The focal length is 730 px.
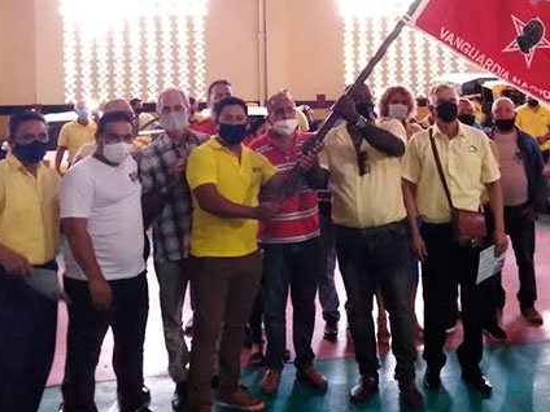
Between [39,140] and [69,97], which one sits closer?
[39,140]

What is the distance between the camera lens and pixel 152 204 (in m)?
3.73

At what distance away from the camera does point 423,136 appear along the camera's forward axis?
13.2ft

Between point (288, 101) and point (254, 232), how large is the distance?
83cm

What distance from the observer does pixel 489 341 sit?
491 centimetres

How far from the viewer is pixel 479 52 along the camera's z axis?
3.59 meters

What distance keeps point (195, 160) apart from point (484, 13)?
5.37ft

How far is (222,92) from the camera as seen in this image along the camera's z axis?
4.59 metres

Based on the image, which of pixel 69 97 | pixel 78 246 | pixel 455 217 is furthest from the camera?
pixel 69 97

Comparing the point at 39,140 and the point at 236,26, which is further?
the point at 236,26

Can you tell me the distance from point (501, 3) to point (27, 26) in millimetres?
12577

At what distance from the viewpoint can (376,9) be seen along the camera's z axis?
15073mm

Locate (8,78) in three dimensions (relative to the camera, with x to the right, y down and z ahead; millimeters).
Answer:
(-5088, -2466, 14527)

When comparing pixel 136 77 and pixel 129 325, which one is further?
pixel 136 77

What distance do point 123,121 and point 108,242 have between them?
0.57 m

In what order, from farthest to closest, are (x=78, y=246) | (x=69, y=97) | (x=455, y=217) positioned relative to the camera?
(x=69, y=97)
(x=455, y=217)
(x=78, y=246)

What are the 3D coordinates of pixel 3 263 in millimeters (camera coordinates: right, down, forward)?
(-1152, 244, 3256)

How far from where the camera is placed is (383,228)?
3831 mm

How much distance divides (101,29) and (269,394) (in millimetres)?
11883

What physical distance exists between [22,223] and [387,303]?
1.87 m

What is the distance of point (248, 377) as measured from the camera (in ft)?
14.8

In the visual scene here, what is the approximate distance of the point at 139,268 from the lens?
3595 mm

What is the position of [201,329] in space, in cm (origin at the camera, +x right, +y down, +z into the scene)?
(-35, 61, 364)
